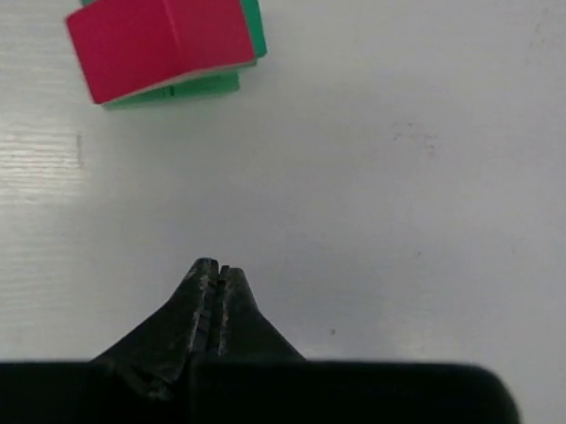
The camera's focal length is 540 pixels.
depth at the point at 397,209 (centimetres): 29.9
the point at 136,185 z-depth (centimetres): 25.4
the point at 260,182 distance from viewpoint (centimetres): 27.3
camera depth of the point at 502,352 (centimetres): 33.1
viewer distance to the point at 492,104 (centimetres): 31.0
the point at 522,256 distance from lens (centimetres): 32.8
